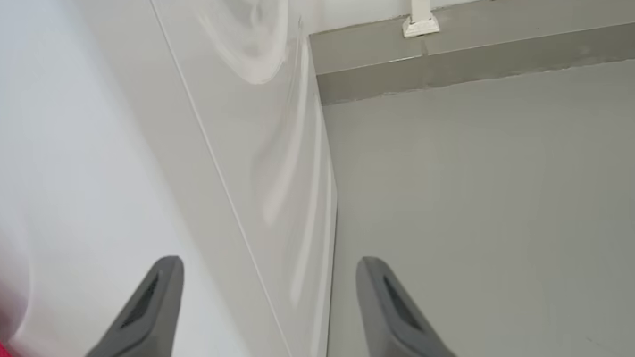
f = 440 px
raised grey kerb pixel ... x=578, y=30
